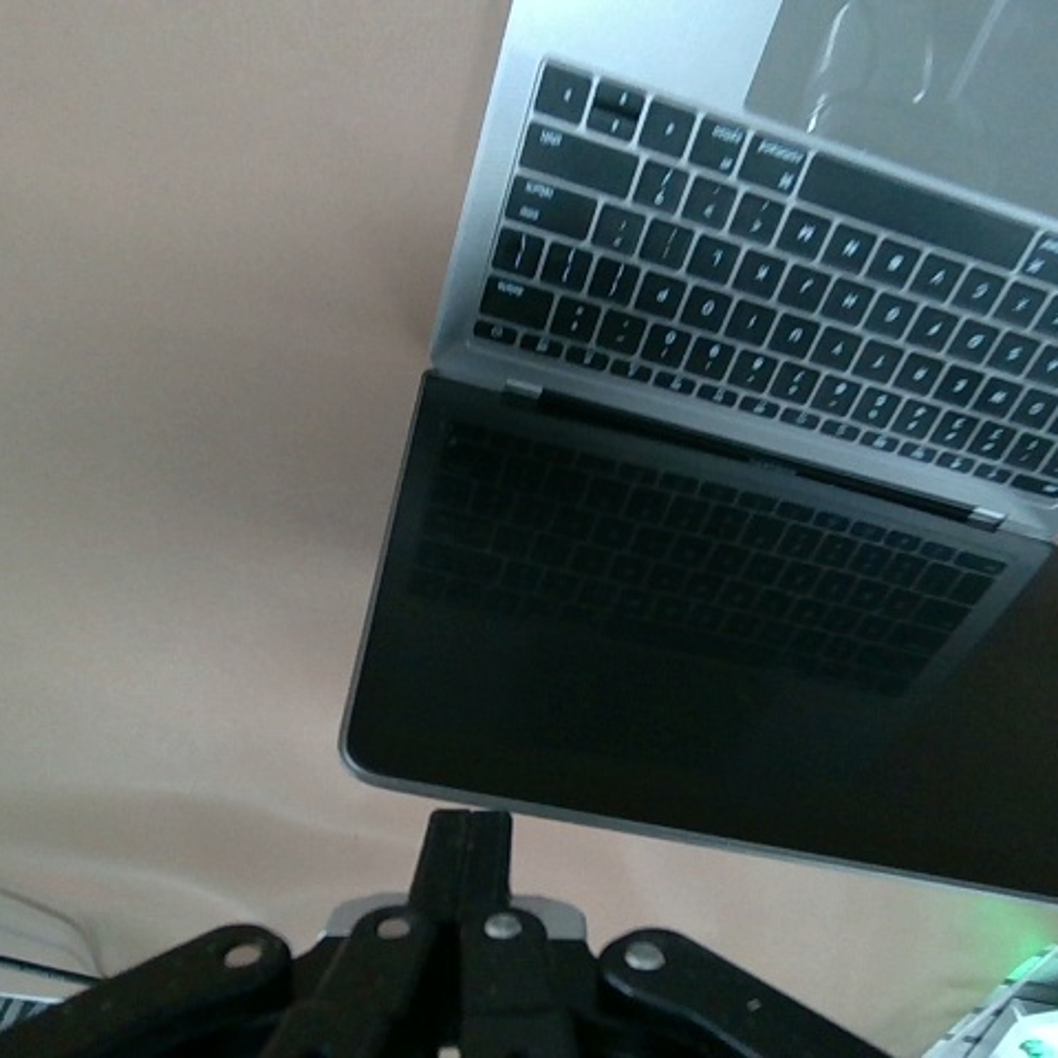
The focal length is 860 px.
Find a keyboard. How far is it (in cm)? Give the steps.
Position in the image: (695, 254)
Edges: (803, 428), (879, 174)
Size in the image = √((879 - 803)² + (428 - 174)²) = 265 px
Real size ≈ 10.0 cm
Distance = focal length × real size / size in the image = 860 × 10.0 / 265 = 32.5 cm
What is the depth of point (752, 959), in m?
0.580
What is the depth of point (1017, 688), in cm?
27.3
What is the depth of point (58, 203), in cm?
30.9
